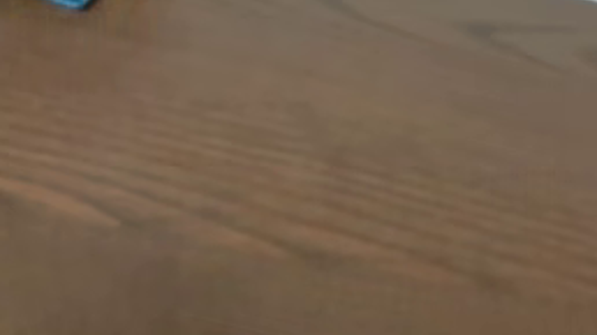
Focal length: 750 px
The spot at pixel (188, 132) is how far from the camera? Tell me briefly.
38 cm, roughly.
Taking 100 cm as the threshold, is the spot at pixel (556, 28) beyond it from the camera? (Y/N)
N
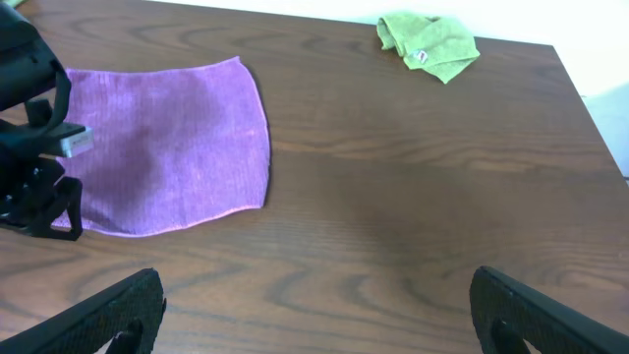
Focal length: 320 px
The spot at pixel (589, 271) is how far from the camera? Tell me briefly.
45 cm, roughly.
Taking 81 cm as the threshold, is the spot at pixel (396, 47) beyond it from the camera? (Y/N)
N
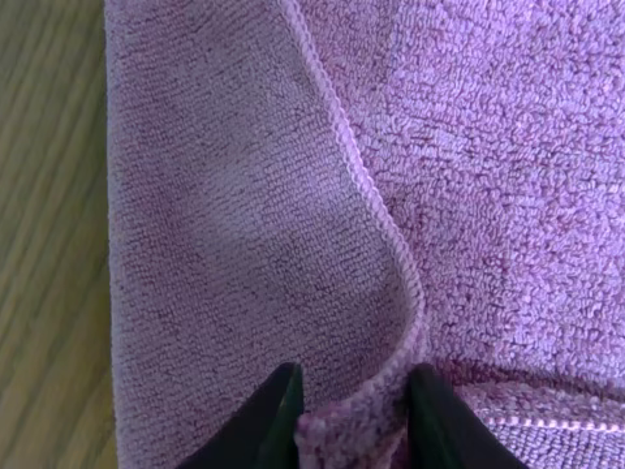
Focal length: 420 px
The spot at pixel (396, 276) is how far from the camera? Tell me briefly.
11 cm, roughly.
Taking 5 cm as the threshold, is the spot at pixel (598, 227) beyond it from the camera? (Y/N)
Y
